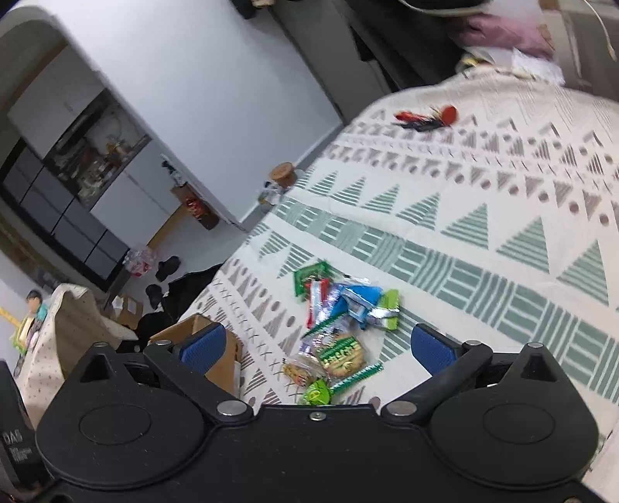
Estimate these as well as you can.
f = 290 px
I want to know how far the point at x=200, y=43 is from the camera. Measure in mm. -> Approximately 1047 mm
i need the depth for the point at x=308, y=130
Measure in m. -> Approximately 1.583 m
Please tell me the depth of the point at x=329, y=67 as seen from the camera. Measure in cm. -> Approximately 134.3 cm
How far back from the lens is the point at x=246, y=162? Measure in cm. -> Approximately 144.0 cm
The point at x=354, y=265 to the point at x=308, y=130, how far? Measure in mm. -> Approximately 1392 mm
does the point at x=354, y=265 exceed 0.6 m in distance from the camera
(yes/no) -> No
